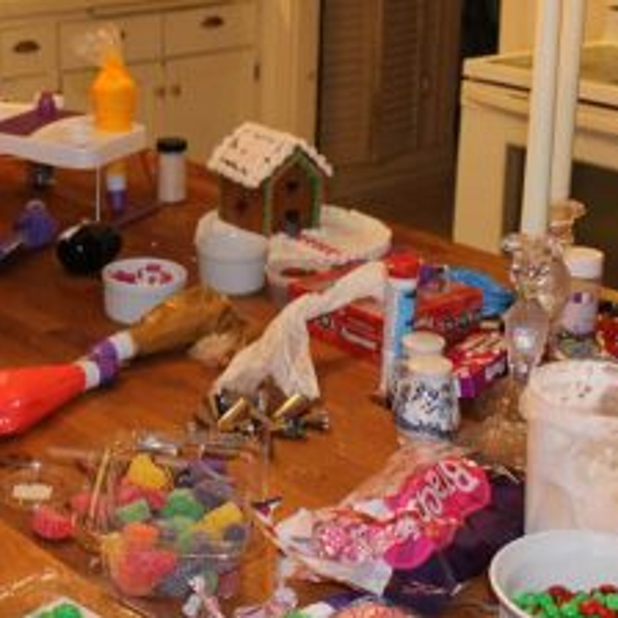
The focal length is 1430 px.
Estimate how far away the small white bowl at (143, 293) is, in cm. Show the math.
Edges: (100, 279), (188, 279)
Real size ≈ 11.0 cm
Size in the image = 188 − 100 = 88 px
Depth = focal length × real size ÷ size in the image = 1430 × 11.0 ÷ 88 = 178.8 cm
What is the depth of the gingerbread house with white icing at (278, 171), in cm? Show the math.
Edges: (208, 169), (333, 169)
Real size ≈ 17.4 cm
Size in the image = 333 − 208 = 125 px
Depth = focal length × real size ÷ size in the image = 1430 × 17.4 ÷ 125 = 199.1 cm
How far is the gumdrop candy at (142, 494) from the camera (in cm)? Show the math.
Edges: (116, 493), (166, 499)
Real size ≈ 4.6 cm
Size in the image = √((166 − 116)² + (499 − 493)²) = 50 px
Depth = focal length × real size ÷ size in the image = 1430 × 4.6 ÷ 50 = 131.6 cm
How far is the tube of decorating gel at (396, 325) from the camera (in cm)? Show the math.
Edges: (397, 253), (387, 398)
Real size ≈ 15.4 cm
Size in the image = √((397 − 387)² + (398 − 253)²) = 145 px
Depth = focal length × real size ÷ size in the image = 1430 × 15.4 ÷ 145 = 151.9 cm
